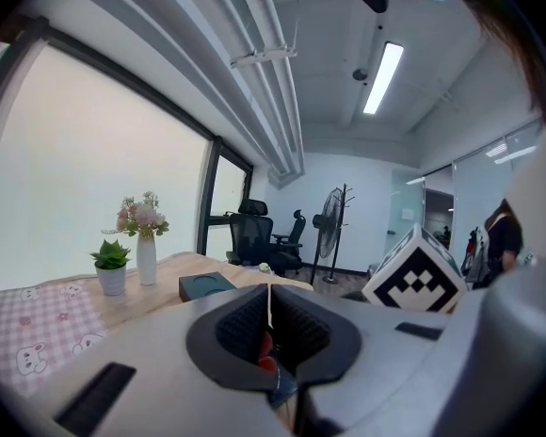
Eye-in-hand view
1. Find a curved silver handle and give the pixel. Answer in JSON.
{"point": null}
